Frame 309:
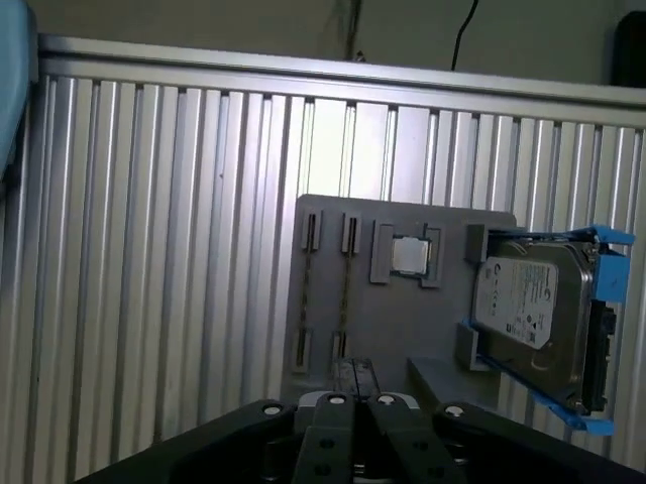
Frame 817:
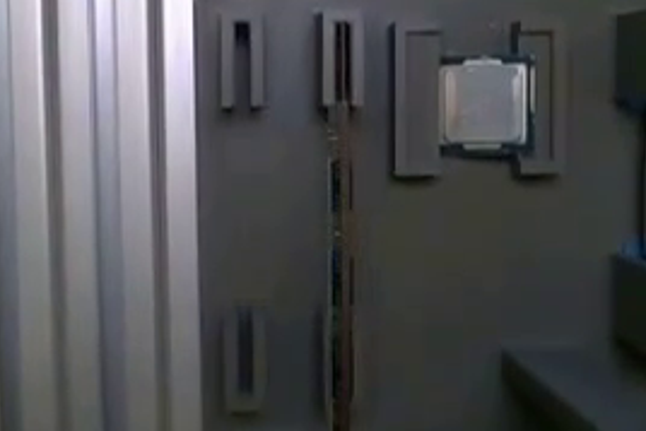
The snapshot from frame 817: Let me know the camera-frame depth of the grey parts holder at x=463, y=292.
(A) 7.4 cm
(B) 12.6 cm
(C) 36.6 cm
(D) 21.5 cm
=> C
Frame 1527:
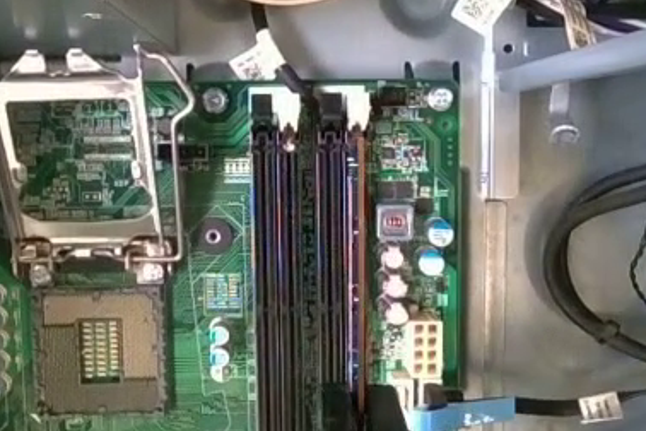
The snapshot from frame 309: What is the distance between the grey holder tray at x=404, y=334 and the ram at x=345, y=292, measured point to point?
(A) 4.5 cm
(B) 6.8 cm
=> B
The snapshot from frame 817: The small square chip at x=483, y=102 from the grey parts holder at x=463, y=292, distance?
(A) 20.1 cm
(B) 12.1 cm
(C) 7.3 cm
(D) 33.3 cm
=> C
